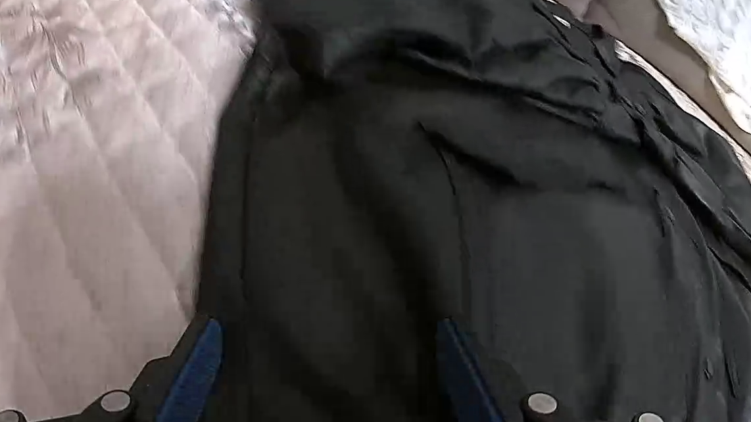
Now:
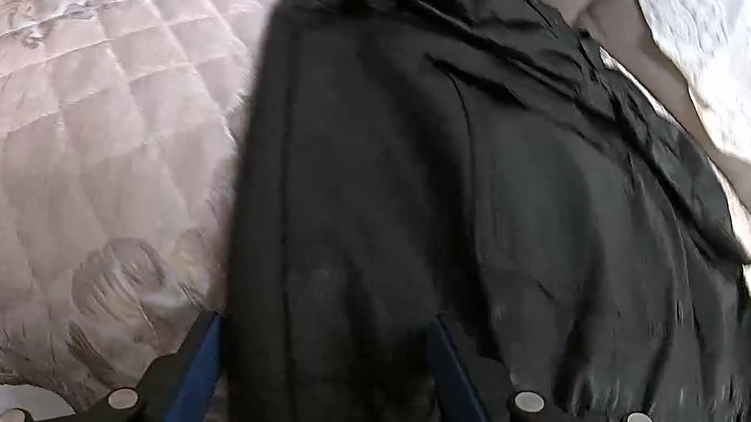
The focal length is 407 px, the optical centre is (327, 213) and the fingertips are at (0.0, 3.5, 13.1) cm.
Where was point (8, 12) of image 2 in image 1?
out of view
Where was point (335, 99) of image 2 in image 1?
[295, 241]
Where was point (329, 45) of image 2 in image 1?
[291, 156]
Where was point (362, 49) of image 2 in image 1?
[338, 141]
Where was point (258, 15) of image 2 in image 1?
[208, 117]
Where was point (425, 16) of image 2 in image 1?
[417, 66]
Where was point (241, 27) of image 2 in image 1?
[187, 141]
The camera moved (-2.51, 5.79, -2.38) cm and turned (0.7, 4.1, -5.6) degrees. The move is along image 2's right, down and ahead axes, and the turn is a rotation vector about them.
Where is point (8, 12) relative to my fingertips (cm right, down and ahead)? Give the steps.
Match in image 1: out of view, so can't triangulate
Estimated depth ≈ 13.6 cm
Right of the camera ≈ -15.9 cm
Down from the camera ≈ -10.0 cm
From the fingertips = (right, down, depth) − fingertips = (-15.9, -10.0, 13.6) − (0.0, 3.5, 13.1) = (-15.9, -13.5, 0.5) cm
Is that point where the fingertips would close? no
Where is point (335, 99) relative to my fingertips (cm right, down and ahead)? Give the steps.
Match in image 1: (295, 241)
Lens distortion: small
With the camera's turn undone = (295, 241) rotated by (-0.7, -4.1, 5.6) degrees = (263, 242)
Parallax in y = 242 − 99 = 143 px
Pixels from centre = 242 − 213 = 29 px
Depth = (focal length × move down − pixels from centre × move ahead) / parallax = (407 × 5.79 − 29 × (-2.38)) / 143 = (2356.53 − (-69.02)) / 143 = 2425.55 / 143 = 17.0 cm
Right of the camera = (x − centre x) × depth / focal length = (335 − 327) × 17.0 / 407 = 0.3 cm
Down from the camera = (y − centre y) × depth / focal length = (99 − 213) × 17.0 / 407 = -4.8 cm
From the fingertips = (right, down, depth) − fingertips = (0.3, -4.8, 17.0) − (0.0, 3.5, 13.1) = (0.3, -8.3, 3.9) cm
Is that point where the fingertips would close? no
